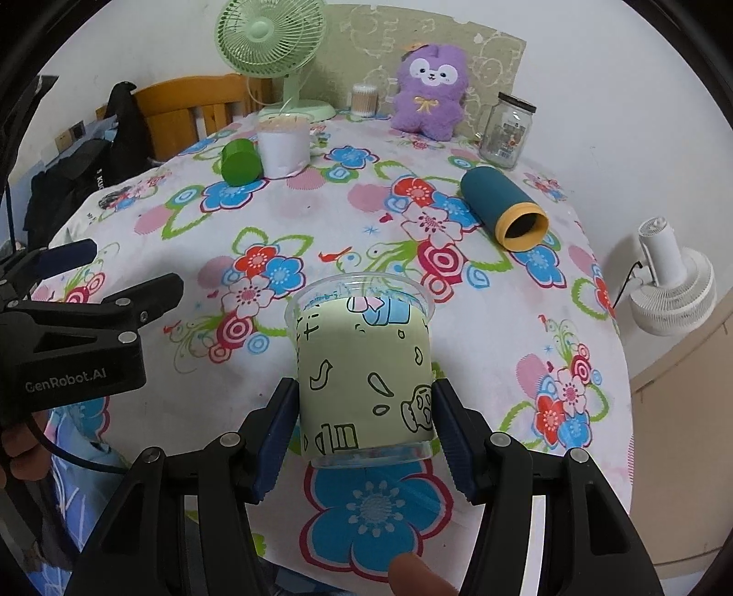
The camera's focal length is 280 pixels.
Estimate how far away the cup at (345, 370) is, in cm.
11.2
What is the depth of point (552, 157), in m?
0.47
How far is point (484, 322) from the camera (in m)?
0.21
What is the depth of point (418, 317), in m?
0.12
